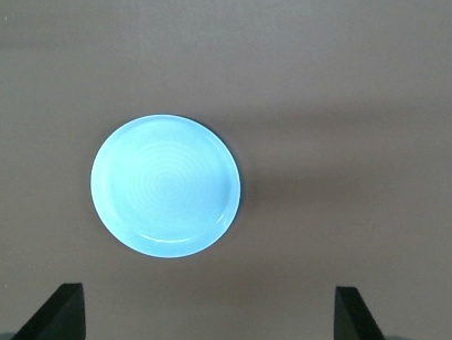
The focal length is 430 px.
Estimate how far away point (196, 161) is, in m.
0.53
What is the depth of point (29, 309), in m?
0.58
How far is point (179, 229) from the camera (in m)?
0.55
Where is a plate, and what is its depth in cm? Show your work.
Location: (164, 179)
Edges: (90, 186), (239, 186)
Apparent span = 239 − 90 = 149 px
True span ≈ 18.8 cm
Depth = focal length × true span / apparent span = 430 × 18.8 / 149 = 54.3 cm
